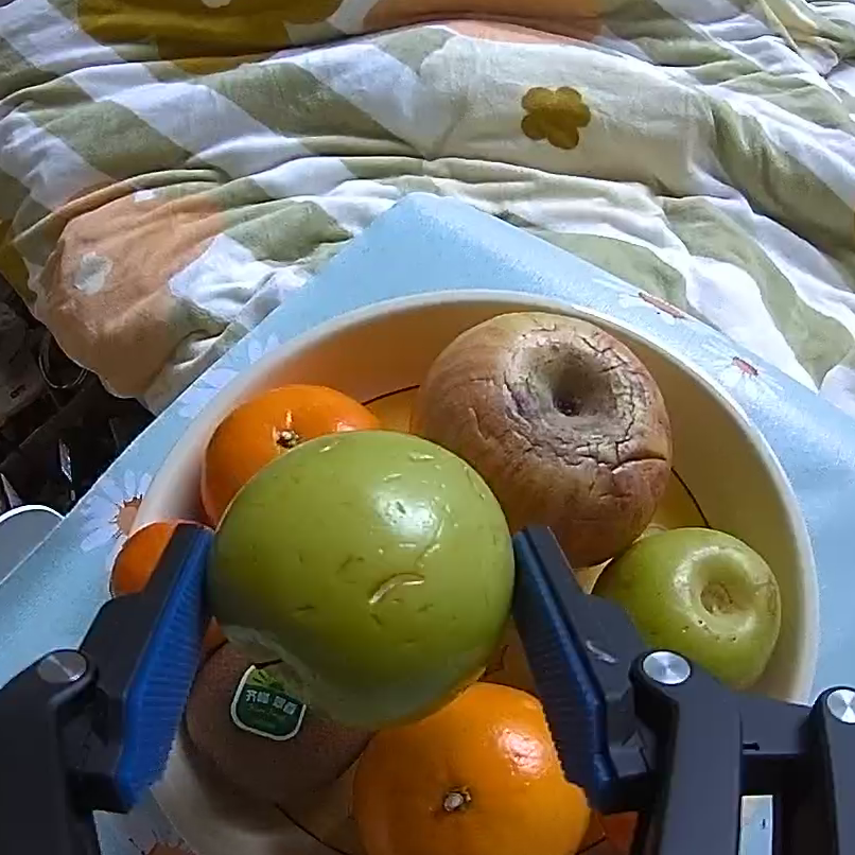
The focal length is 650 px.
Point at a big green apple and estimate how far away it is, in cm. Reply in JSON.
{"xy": [365, 581], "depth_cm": 9.3}
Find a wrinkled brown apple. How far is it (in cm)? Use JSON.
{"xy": [552, 433], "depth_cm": 14.5}
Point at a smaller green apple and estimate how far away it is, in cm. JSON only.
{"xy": [695, 603], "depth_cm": 13.0}
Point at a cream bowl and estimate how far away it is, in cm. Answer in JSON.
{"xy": [777, 490], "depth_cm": 15.6}
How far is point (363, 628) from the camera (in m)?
0.091
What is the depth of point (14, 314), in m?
1.061
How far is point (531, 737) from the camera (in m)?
0.124
